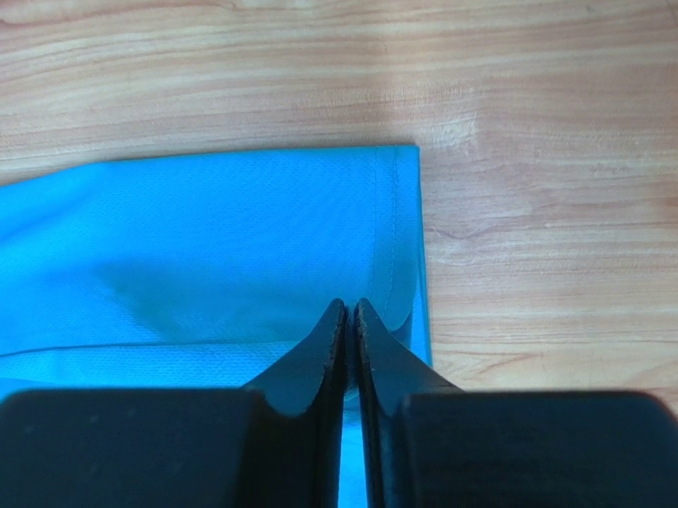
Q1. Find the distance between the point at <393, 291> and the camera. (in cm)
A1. ~20 centimetres

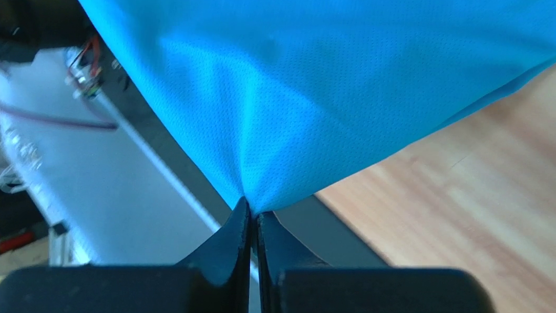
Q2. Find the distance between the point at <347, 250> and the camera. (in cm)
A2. ~27 centimetres

